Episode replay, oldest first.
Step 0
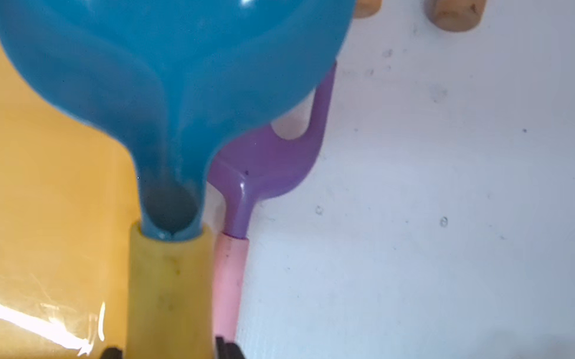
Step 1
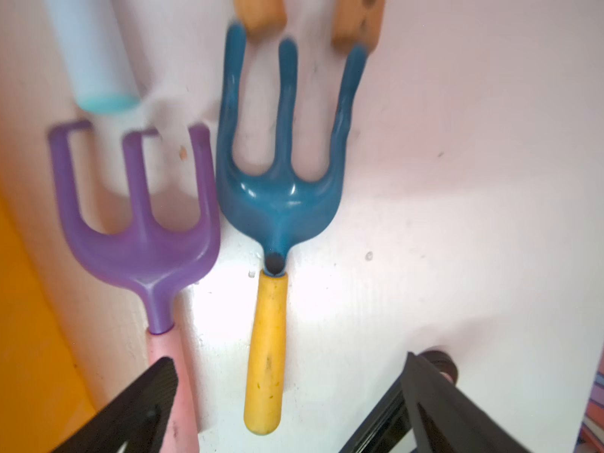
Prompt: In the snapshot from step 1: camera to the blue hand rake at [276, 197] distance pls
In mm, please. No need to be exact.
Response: around 129 mm

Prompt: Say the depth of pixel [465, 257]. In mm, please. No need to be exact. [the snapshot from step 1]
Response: around 179 mm

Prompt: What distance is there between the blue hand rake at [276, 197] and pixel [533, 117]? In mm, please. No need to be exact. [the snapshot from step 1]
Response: around 169 mm

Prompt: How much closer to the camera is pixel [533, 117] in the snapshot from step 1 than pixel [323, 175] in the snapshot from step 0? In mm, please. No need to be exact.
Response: 90 mm

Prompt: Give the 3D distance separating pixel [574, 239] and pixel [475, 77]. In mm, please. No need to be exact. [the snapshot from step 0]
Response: around 116 mm

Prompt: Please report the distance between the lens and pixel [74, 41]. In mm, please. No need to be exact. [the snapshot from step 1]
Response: around 98 mm

